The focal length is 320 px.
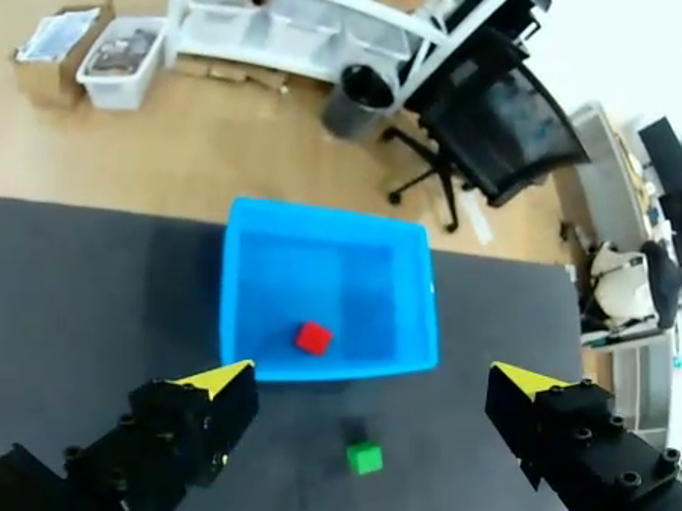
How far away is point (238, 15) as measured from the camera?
2.988 ft

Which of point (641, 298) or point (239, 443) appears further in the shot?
point (641, 298)

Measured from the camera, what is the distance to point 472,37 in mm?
1064

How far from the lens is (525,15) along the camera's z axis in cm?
100.5

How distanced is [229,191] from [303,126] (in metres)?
0.463

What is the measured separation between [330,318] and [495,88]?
0.896 metres

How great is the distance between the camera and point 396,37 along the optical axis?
1201 millimetres

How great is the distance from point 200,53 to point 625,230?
333.8 cm

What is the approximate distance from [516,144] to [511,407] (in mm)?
1087

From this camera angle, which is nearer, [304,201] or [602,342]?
[304,201]

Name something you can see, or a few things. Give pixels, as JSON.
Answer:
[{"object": "blue plastic box", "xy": [242, 286]}, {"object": "table", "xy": [56, 301]}]

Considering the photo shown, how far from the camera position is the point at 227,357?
0.253 m

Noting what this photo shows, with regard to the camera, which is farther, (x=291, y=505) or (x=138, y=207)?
(x=138, y=207)

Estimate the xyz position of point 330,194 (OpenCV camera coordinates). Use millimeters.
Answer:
(-45, -249, 1286)

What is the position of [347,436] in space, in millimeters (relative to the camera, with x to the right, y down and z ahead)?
(3, 216, 339)

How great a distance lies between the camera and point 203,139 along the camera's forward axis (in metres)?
1.113

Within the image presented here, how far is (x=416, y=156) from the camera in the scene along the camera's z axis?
1548 mm

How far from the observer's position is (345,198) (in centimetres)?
131.3
